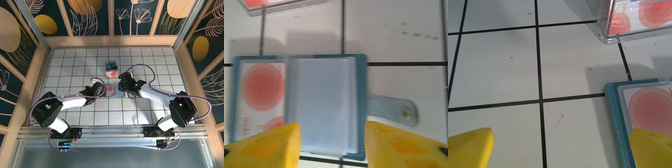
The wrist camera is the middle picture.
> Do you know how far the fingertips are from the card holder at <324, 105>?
87 mm
